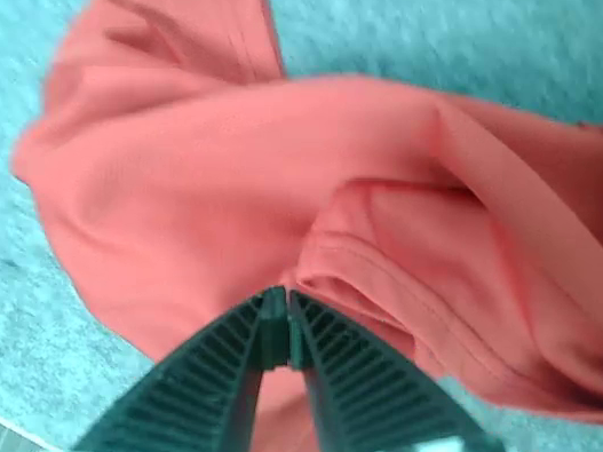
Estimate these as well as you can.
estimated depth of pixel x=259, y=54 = 20.7 centimeters
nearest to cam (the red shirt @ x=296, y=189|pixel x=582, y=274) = pixel x=582, y=274
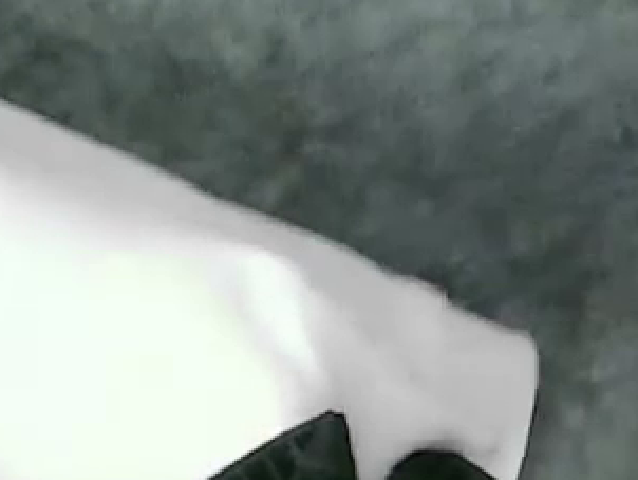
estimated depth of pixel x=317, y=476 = 11.8 centimeters
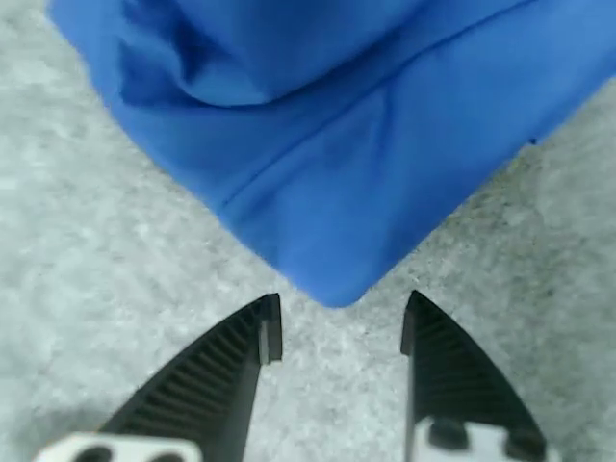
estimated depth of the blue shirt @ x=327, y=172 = 14.4 centimeters
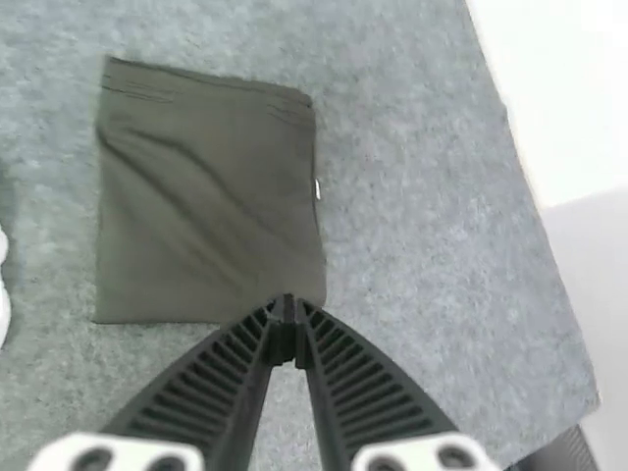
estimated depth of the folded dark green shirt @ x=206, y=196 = 30.8 centimeters
